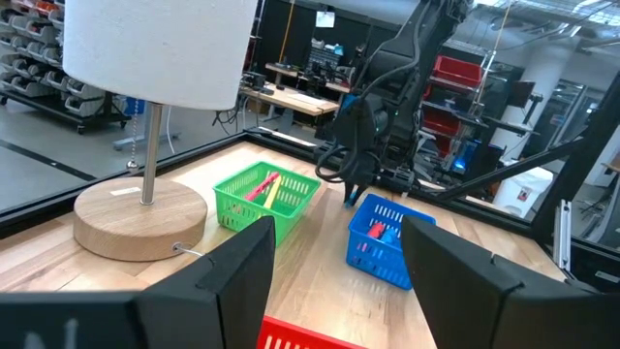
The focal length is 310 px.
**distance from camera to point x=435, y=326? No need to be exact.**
roughly 3 in

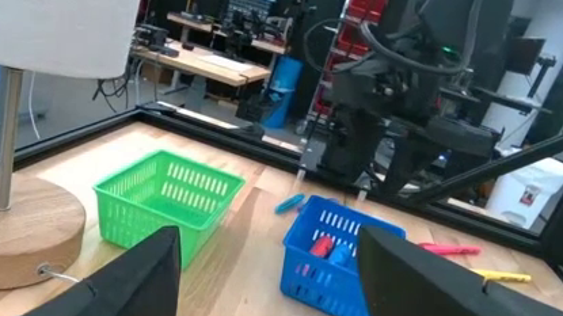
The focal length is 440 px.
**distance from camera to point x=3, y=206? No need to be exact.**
roughly 14 in

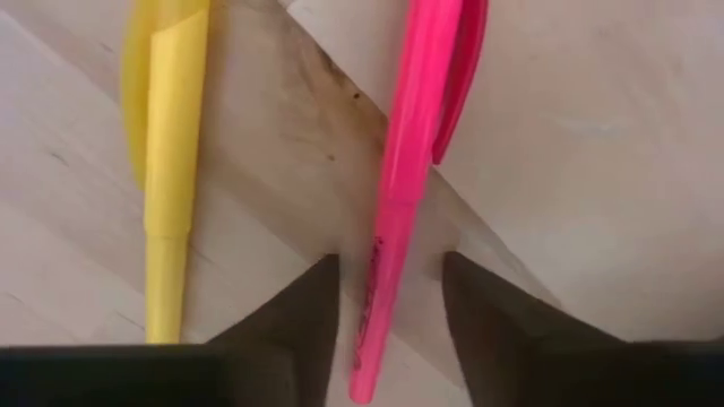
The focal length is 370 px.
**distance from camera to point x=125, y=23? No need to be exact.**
roughly 3 in

